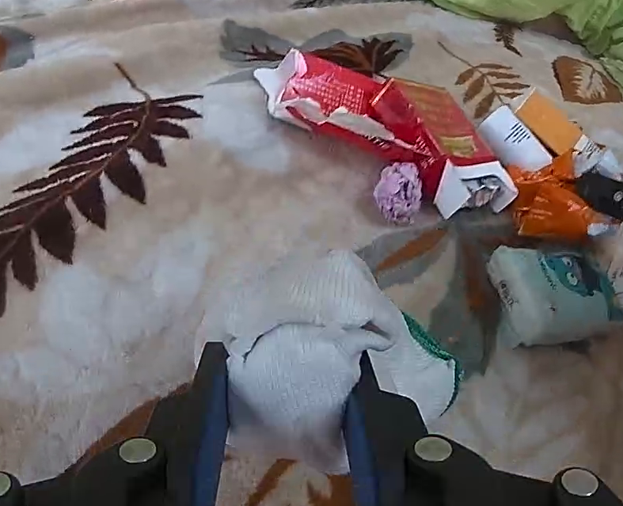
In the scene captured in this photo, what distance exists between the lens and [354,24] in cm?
37.4

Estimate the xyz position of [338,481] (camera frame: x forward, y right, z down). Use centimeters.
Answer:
(15.6, 1.0, 7.9)

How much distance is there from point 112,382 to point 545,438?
17.8 centimetres

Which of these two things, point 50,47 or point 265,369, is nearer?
point 265,369

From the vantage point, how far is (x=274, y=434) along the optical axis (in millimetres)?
107

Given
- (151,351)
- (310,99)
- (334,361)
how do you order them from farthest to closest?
(310,99), (151,351), (334,361)

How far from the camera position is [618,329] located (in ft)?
0.784

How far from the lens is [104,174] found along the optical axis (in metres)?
0.202

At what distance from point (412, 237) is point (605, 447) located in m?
0.145

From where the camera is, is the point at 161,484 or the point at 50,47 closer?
the point at 161,484

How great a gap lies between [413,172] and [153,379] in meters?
0.155

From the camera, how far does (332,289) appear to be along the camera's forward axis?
11.6cm

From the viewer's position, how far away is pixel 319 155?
254mm

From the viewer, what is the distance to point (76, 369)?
15.3 centimetres

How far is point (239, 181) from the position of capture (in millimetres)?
226

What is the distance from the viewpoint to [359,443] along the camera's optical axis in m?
0.087

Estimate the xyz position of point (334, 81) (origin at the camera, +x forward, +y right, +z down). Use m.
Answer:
(0.258, 0.013, -0.095)

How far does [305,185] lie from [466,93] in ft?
0.631

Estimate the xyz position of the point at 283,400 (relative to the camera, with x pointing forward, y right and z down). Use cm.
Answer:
(10.3, -0.6, 3.2)

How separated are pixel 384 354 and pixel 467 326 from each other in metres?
0.117

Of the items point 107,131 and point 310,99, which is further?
point 310,99

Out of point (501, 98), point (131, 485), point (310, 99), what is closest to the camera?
point (131, 485)

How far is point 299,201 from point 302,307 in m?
0.124
